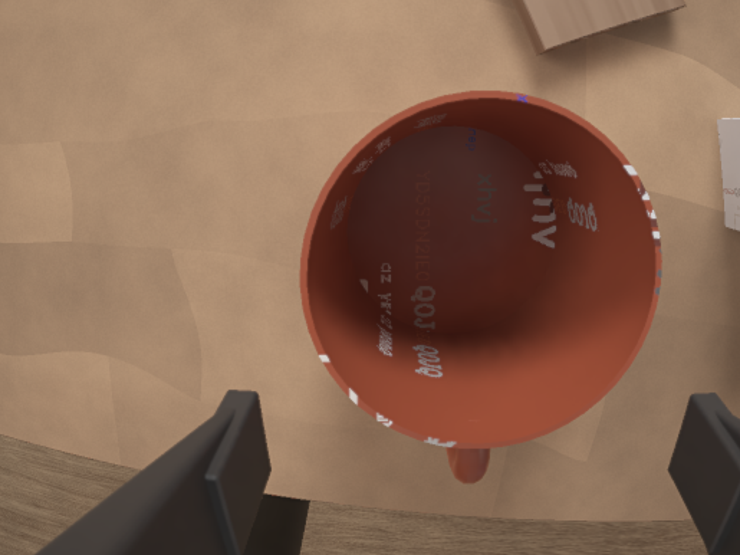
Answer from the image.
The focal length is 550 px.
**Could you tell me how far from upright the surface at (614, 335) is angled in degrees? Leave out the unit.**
1

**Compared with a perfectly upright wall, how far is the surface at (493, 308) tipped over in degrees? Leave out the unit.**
90

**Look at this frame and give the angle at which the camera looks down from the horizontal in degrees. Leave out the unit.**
76

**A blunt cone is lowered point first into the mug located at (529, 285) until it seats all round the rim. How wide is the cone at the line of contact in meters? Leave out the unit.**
0.084

